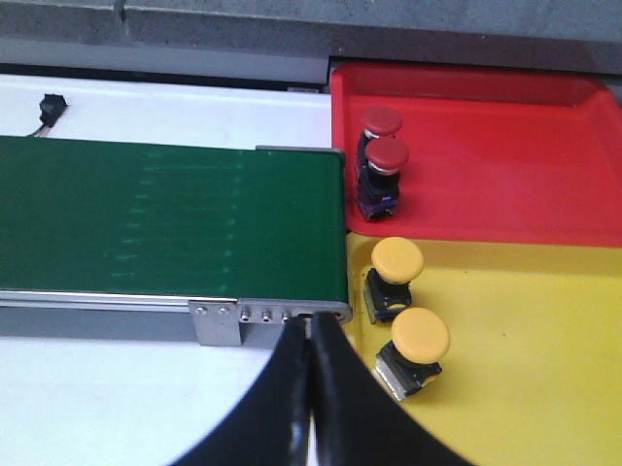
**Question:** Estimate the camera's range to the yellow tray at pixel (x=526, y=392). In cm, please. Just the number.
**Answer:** 36.3

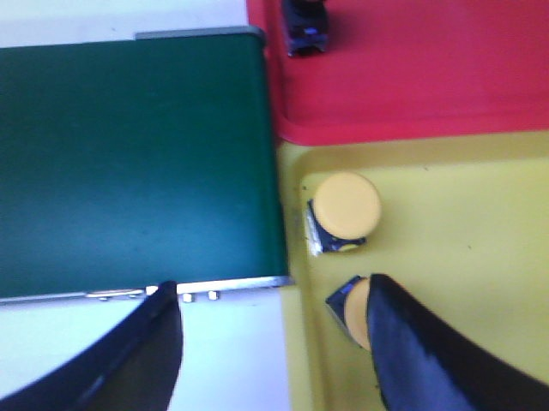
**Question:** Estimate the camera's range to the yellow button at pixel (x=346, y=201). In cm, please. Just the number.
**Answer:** 23.3

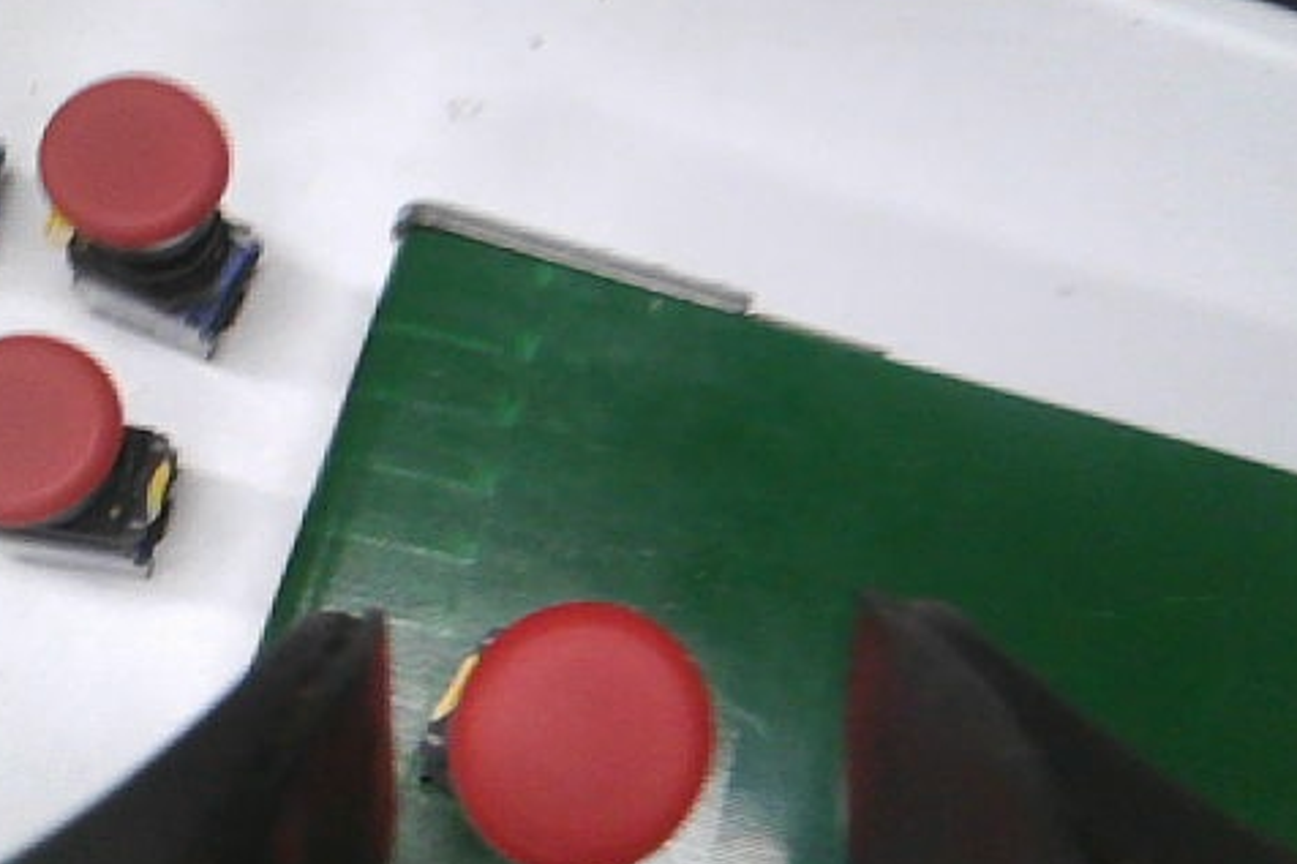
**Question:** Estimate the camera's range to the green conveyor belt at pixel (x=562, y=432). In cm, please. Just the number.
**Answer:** 28.0

